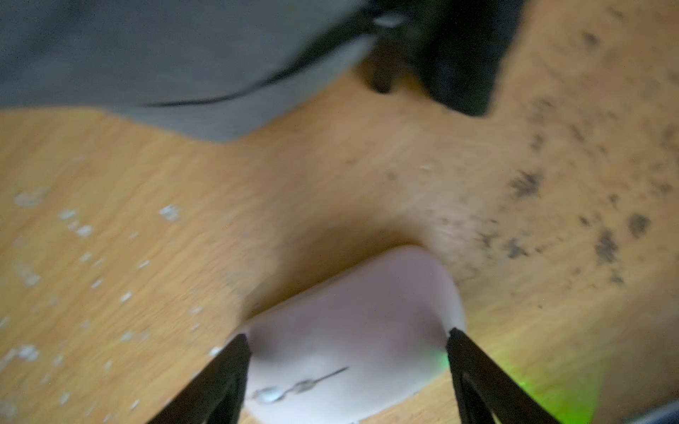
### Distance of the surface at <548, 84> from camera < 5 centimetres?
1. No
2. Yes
1

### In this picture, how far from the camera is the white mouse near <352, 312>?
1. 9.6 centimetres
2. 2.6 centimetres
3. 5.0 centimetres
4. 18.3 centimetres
1

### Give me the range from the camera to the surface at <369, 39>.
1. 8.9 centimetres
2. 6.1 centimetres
1

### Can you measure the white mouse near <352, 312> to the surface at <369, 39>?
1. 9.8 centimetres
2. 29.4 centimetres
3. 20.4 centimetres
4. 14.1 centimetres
1

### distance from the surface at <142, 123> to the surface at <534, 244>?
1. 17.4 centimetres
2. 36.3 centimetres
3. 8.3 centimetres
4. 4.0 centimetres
1

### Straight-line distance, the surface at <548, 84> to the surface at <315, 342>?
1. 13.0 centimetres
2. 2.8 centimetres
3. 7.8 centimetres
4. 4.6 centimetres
1

